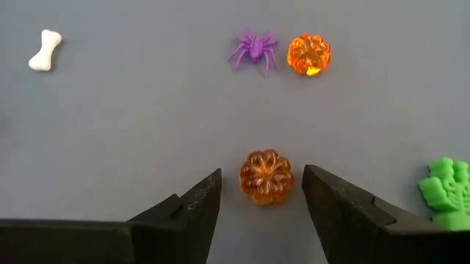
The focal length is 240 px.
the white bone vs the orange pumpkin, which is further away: the white bone
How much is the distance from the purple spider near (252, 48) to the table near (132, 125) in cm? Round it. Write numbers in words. eight centimetres
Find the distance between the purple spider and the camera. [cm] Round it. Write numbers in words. thirteen centimetres
